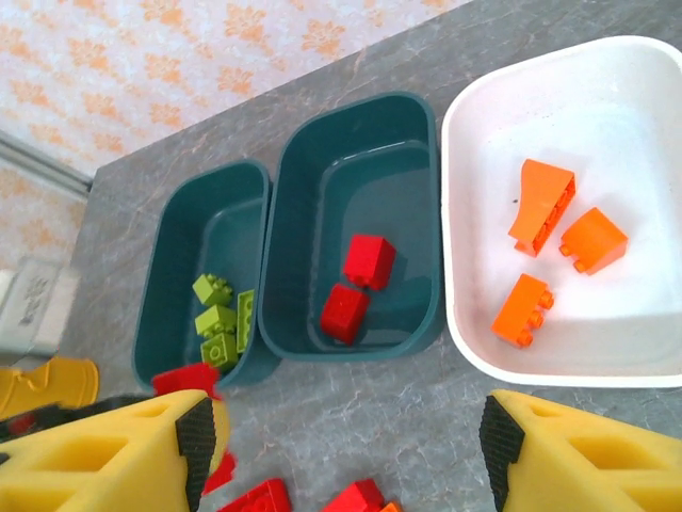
Prompt: Which side of the red lego at <368, 267> is the orange lego at <548, 186> on, right or left?
[1] right [2] left
Response: [1] right

Prompt: Suppose a pointer is wrongly resting on the orange lego at <548, 186> instead of the square green brick at <218, 351>. To fix it, should it slide left or right in the picture?
[1] left [2] right
Response: [1] left

Prompt: Were the red lego at <368, 267> and the square green brick at <218, 351> swapped, would the camera then see the red lego at <368, 267> to the right or left of the square green brick at <218, 351>?
[1] right [2] left
Response: [2] left

Prompt: With y pointing up, when moving the mouse from the orange lego at <548, 186> to the red lego at <368, 267>, is the vertical offset negative or positive?
[1] negative [2] positive
Response: [1] negative

Prompt: If this photo were placed immediately to the left of another photo, would the white tray at <593, 109> be closer to the join than to this photo's outer edge?
[1] yes [2] no
Response: [1] yes

